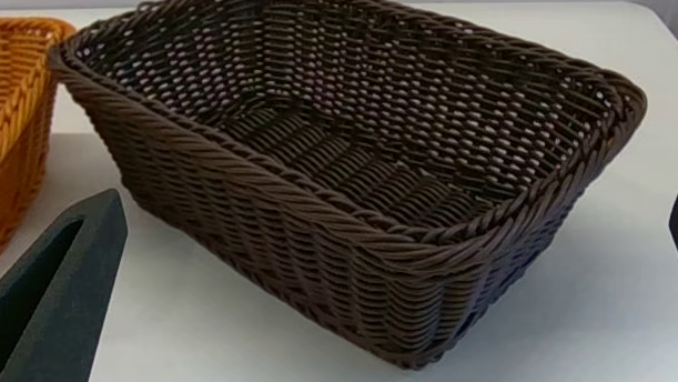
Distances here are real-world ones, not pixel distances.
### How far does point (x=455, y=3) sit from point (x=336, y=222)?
~50.9 cm.

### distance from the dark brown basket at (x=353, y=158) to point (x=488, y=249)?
~21.4 cm.

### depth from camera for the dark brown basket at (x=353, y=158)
~48.0 cm.

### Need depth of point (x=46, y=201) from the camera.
~45.9 cm.

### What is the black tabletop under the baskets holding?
The tabletop is actually white, and it holds a dark basket and part of an orange one.

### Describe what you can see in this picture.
An empty, dark brown woven basket with a rectangular shape sits on a white surface. Part of an orange woven basket shows at the left edge. A dark gripper finger reaches in at the lower left, and a bit of another dark part shows at the right edge.

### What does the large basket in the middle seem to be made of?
Woven wicker or wicker-like plastic

